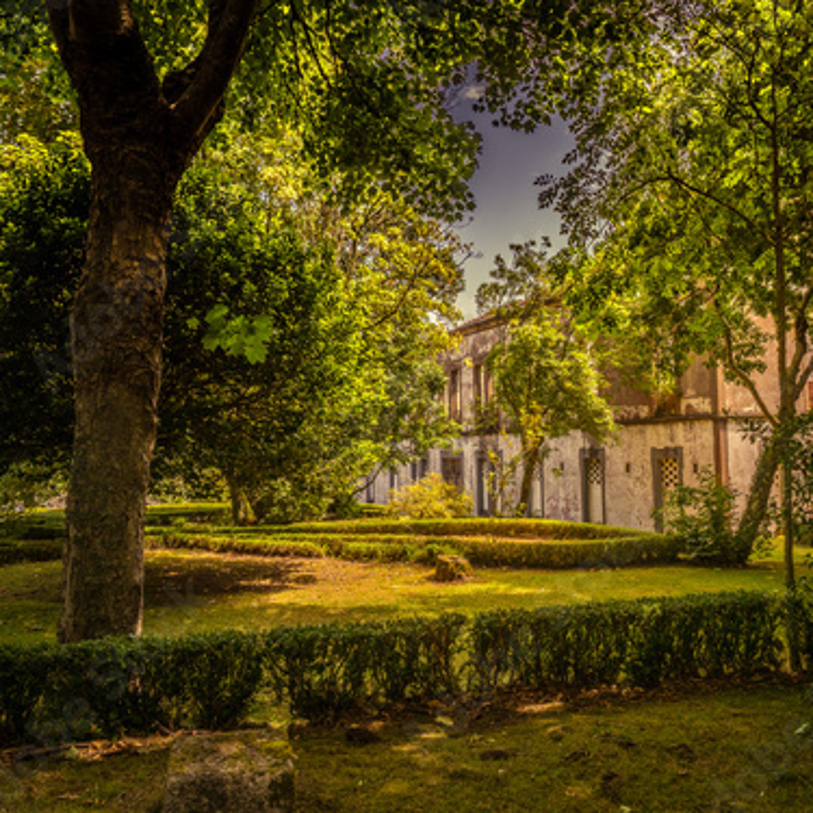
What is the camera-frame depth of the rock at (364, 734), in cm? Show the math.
Edge pixels: (344, 734), (378, 734)
Physical span across the line of sight ≈ 26.9 cm
Span in the image = 378 - 344 = 34 px
Focal length ≈ 640 px
Distance from the camera = focal length * physical span / span in the image = 640 * 26.9 / 34 = 506.4 cm
